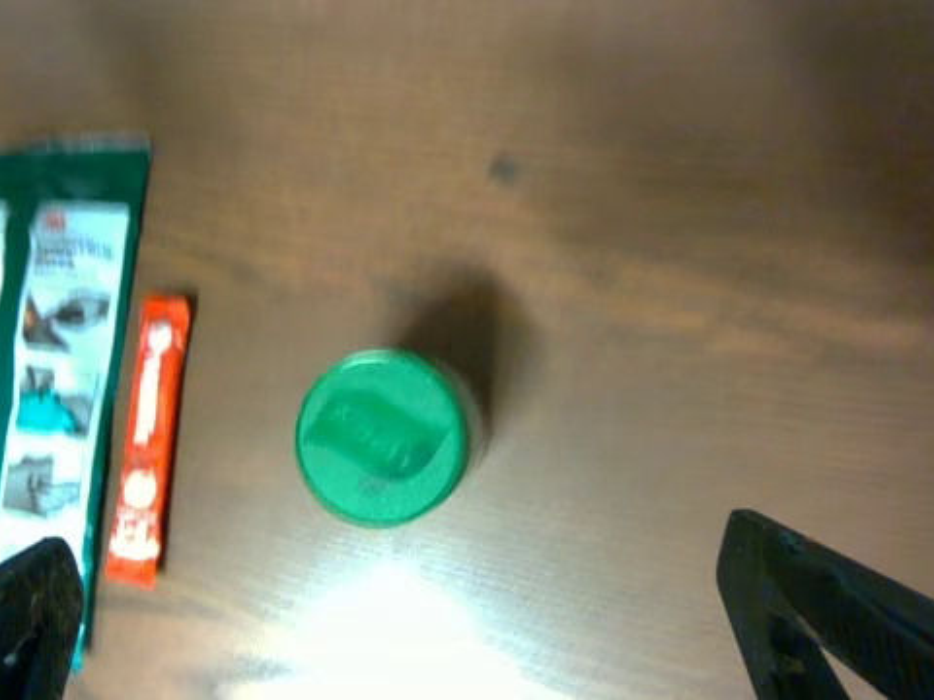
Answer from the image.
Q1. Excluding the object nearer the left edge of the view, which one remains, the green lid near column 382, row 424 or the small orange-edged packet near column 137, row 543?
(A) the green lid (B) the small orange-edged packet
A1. (A)

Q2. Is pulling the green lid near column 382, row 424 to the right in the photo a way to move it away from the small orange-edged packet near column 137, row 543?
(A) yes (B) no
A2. (A)

